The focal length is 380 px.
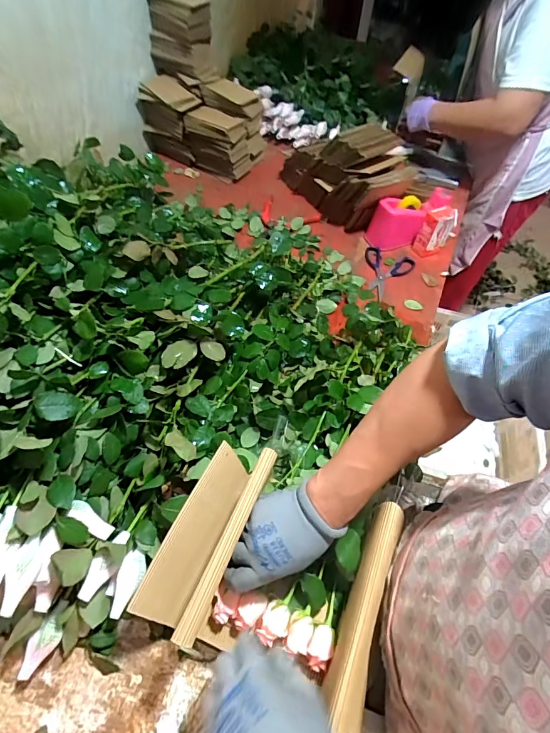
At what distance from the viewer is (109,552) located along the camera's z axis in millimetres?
466

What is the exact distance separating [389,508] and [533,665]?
0.229 metres

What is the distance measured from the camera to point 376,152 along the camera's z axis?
35.40 inches

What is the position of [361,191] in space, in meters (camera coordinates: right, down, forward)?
(0.205, -0.414, 0.899)

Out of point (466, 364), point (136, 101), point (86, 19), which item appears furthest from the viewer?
point (136, 101)

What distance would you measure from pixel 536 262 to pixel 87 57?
2.500 meters

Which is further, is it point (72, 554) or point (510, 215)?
point (510, 215)

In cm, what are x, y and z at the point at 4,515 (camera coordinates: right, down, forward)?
(-31.9, 17.6, 44.7)

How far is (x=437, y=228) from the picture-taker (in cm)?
90.9

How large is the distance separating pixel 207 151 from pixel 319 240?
16.73 inches

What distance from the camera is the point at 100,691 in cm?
46.2

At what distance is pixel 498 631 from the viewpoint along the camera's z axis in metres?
0.232

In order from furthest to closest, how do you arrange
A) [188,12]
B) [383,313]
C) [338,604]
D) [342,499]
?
[188,12]
[383,313]
[338,604]
[342,499]

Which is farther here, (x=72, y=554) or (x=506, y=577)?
(x=72, y=554)

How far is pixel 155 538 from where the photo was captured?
19.73 inches

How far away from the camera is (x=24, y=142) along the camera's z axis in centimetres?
78.0

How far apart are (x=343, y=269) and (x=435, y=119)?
0.607m

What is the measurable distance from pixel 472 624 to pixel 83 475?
45.0cm

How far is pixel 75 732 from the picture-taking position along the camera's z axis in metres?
0.440

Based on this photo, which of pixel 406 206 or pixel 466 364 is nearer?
pixel 466 364

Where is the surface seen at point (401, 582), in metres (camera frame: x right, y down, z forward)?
(0.128, 0.218, 0.382)

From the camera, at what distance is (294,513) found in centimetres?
42.2

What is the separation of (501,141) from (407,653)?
1.292 metres
